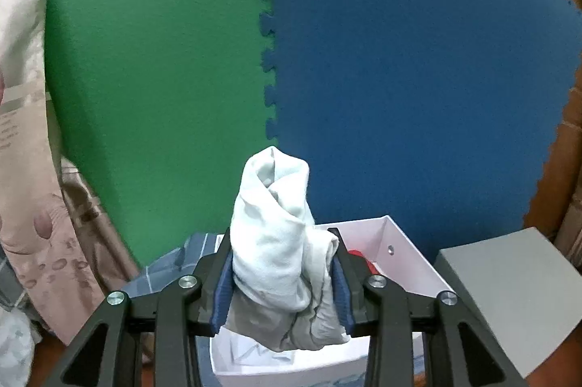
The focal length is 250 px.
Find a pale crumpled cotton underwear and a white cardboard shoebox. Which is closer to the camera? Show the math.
Pale crumpled cotton underwear: at (281, 256), depth: about 8.9 cm
White cardboard shoebox: at (398, 260), depth: about 37.2 cm
Compare the depths: 8.9 < 37.2
Answer: pale crumpled cotton underwear
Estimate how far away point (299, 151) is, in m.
0.542
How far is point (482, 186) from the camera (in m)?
0.561
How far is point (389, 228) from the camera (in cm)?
40.0
